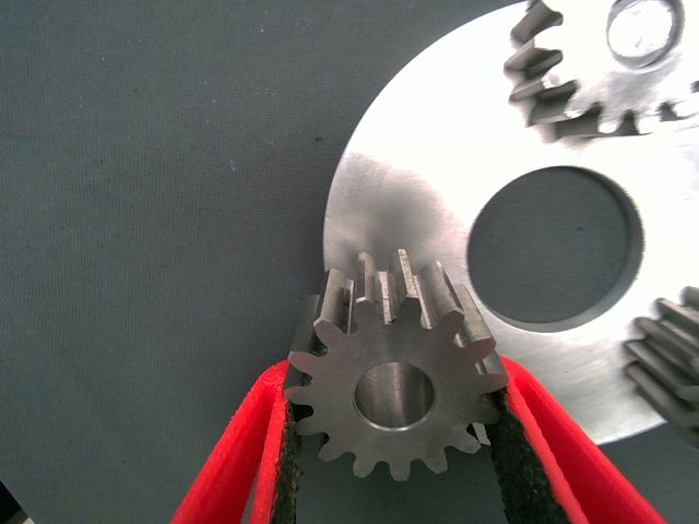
What's the depth to the surface at <501, 391> (m)? Number only.
0.08
Can you measure the white disc at <437, 185> to the surface at <501, 391> (m)? Number only.
0.06
Of the white disc at <437, 185> and the surface at <201, 345>, which sits deeper in the scene?
surface at <201, 345>
Which object has the greater depth, the surface at <472, 437> or the surface at <167, 353>?
surface at <167, 353>
